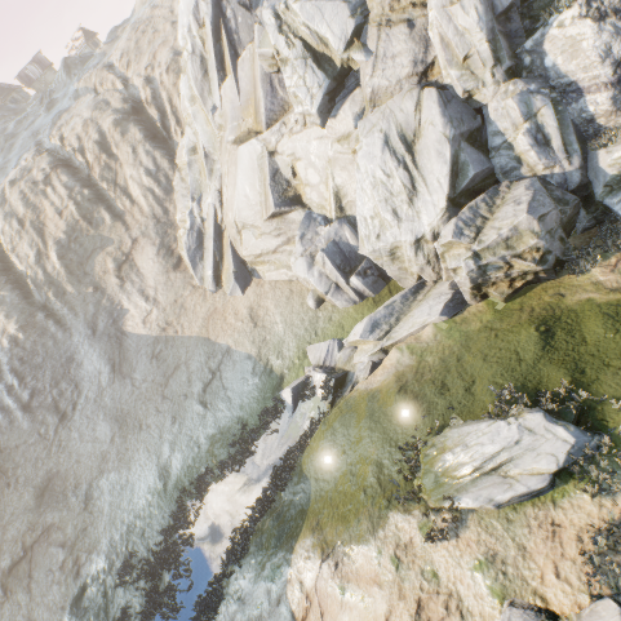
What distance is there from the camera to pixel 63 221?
33949mm

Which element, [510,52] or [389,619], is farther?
[510,52]

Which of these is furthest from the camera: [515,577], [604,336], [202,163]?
[202,163]

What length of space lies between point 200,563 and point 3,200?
37.8m

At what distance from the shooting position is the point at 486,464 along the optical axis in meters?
9.18

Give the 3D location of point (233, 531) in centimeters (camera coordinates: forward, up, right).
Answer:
(1557, -841, -291)

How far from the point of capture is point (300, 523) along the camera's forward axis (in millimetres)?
13112

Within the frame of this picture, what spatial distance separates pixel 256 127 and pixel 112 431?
18422 millimetres

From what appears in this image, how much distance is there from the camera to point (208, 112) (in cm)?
2475

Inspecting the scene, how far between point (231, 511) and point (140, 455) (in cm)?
791

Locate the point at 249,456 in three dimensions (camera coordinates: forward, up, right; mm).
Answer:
(17239, -6141, -2503)

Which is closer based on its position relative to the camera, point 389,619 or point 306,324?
point 389,619

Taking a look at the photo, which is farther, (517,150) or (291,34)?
(291,34)

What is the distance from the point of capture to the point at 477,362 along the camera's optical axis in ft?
38.2

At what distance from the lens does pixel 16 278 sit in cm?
3407

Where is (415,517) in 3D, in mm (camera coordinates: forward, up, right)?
(9819, -5055, 2568)

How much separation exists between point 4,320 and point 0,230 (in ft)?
34.2

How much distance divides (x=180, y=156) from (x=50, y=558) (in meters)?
25.3

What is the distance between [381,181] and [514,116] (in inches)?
186

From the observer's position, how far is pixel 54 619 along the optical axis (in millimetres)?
18297

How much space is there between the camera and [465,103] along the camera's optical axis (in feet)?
47.1

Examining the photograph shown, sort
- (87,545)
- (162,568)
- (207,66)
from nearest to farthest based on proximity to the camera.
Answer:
(162,568), (87,545), (207,66)

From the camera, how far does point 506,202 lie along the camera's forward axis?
40.0 ft
